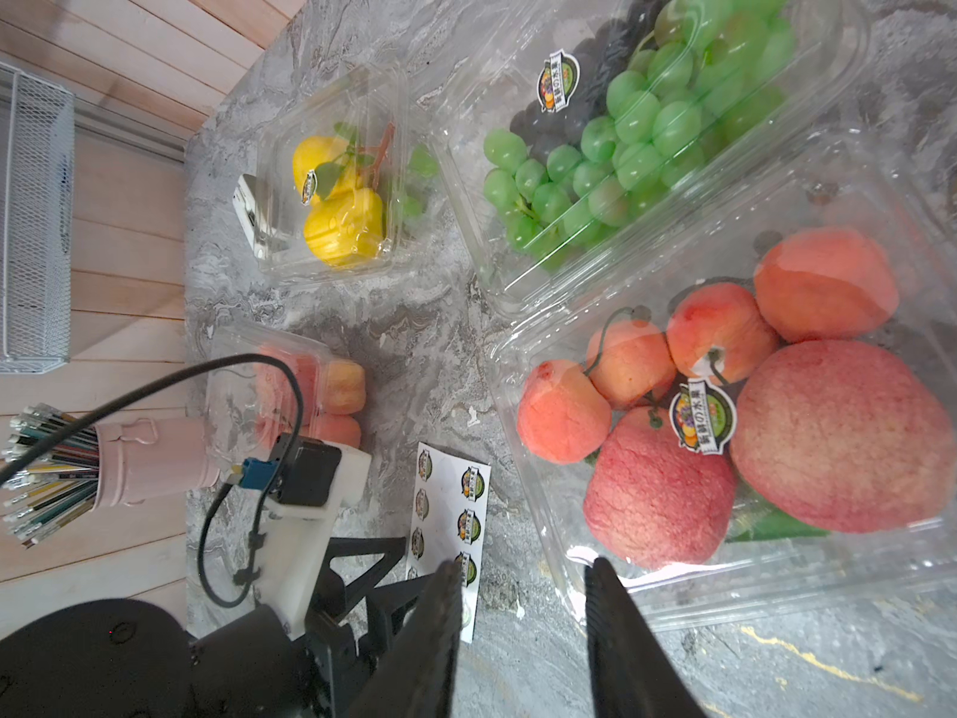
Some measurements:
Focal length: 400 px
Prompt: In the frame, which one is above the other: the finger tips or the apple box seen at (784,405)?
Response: the apple box seen at (784,405)

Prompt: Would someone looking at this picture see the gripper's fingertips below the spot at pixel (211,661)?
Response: no

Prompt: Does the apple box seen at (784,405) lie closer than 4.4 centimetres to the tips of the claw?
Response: no

